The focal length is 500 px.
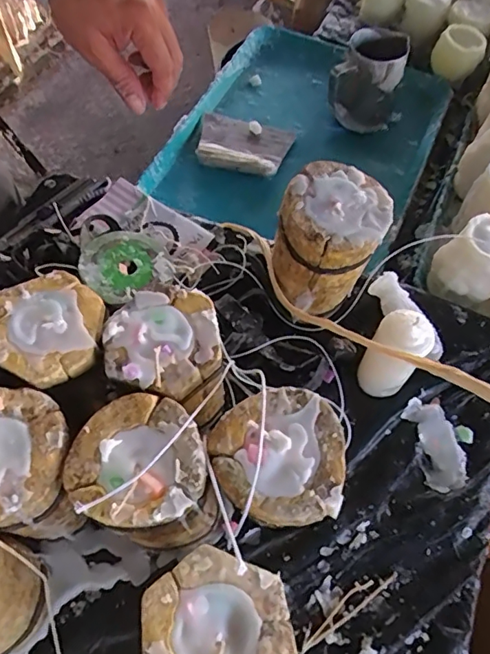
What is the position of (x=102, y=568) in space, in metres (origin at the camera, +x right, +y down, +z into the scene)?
(-0.126, 0.213, 0.443)

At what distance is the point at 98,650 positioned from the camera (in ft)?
1.351

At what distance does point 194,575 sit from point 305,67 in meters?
0.755

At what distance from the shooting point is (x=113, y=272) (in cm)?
51.8

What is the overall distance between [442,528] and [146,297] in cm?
33.0

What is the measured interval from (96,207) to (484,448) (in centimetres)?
50.5

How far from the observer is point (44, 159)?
158.1 centimetres

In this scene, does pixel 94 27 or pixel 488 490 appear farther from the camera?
pixel 488 490

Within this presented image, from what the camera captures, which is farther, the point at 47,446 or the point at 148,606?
the point at 47,446

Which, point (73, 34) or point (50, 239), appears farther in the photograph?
point (50, 239)

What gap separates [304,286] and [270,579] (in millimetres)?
255

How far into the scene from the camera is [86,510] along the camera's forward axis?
0.322m

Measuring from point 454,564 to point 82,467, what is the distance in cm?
33.2

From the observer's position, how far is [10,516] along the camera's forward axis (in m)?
0.328

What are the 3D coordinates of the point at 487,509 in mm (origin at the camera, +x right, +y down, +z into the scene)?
(222, 167, 461)

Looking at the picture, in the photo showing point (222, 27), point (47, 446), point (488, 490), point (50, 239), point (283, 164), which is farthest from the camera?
point (222, 27)

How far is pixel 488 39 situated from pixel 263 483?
757mm

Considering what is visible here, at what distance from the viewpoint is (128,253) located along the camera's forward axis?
21.03 inches

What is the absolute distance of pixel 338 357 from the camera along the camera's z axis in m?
0.522

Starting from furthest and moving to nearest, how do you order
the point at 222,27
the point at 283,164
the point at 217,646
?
the point at 222,27 > the point at 283,164 > the point at 217,646

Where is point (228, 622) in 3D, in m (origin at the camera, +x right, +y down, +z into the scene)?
(-0.010, 0.176, 0.300)

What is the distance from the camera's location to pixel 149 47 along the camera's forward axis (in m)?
0.432

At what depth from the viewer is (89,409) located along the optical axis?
1.390 ft
